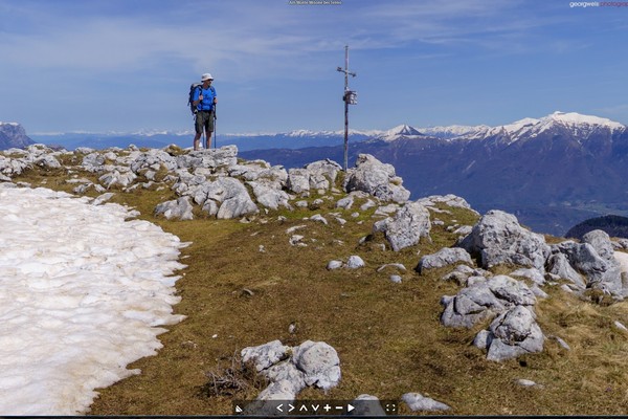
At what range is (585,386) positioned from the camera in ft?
34.2

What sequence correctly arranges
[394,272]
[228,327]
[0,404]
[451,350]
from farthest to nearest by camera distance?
[394,272]
[228,327]
[451,350]
[0,404]

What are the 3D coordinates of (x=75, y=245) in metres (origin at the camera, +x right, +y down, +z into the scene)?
(-12.12, 1.84, 22.66)

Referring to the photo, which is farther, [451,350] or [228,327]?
[228,327]

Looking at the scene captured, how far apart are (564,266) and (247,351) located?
14221 millimetres

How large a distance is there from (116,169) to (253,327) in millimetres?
33275

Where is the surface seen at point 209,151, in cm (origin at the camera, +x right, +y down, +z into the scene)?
(-1090, -608, 4656)

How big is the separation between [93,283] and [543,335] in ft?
54.0

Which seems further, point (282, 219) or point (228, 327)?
point (282, 219)

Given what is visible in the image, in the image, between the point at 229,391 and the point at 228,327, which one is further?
the point at 228,327

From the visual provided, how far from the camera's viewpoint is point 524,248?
62.3 feet

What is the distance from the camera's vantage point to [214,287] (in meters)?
19.2

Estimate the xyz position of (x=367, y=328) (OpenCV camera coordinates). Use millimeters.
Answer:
(1752, 3860, 14461)

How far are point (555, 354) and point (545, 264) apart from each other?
8649 mm

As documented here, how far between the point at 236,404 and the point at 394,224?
14.7 meters

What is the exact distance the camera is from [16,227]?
80.7ft

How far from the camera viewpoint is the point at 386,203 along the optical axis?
35125 millimetres

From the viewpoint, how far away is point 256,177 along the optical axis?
127ft

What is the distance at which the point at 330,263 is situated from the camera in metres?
20.4

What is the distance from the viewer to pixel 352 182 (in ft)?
130

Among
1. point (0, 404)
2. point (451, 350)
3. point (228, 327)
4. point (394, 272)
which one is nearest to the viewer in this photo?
point (0, 404)

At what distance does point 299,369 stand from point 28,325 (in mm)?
9085

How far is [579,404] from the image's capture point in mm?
9727
